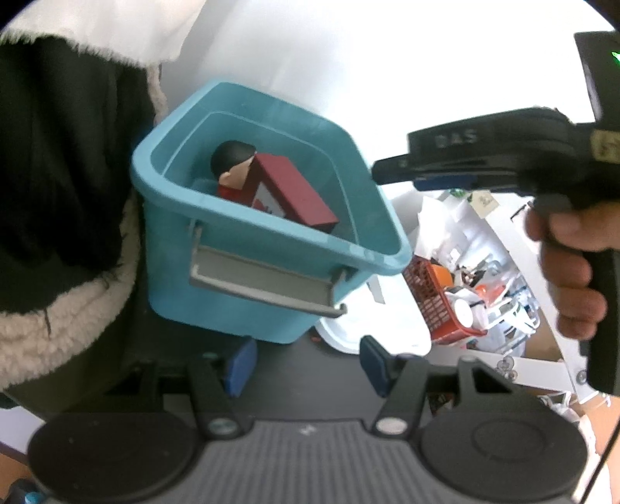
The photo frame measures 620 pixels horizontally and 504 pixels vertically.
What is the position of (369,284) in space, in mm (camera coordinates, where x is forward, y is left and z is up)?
(391, -88, -12)

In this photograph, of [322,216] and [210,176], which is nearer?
[322,216]

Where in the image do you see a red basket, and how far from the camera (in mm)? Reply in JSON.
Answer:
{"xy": [430, 299], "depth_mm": 479}

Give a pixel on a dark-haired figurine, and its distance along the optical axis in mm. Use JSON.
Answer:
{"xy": [233, 163], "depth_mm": 319}

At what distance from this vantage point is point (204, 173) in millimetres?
356

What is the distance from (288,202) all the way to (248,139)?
167 millimetres

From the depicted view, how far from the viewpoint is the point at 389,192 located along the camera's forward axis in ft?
1.84

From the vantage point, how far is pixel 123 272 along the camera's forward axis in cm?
19.4

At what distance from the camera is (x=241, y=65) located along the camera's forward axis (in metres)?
0.34

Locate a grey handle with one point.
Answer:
(264,283)

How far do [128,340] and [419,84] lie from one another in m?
0.54

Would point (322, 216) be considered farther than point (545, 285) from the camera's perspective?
No

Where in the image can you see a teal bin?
(271, 306)

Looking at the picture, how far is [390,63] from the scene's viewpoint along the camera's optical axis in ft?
1.17

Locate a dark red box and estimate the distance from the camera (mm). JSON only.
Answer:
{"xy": [298, 194], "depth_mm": 262}

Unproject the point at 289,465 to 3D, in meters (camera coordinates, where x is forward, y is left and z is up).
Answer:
(0.048, 0.003, -0.037)

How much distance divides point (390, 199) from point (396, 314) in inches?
11.53

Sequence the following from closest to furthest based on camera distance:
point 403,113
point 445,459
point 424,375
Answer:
point 445,459
point 424,375
point 403,113

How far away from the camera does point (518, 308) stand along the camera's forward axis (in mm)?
658

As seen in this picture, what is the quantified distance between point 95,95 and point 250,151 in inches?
9.64

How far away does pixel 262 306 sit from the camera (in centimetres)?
22.7

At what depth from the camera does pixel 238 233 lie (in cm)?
15.6
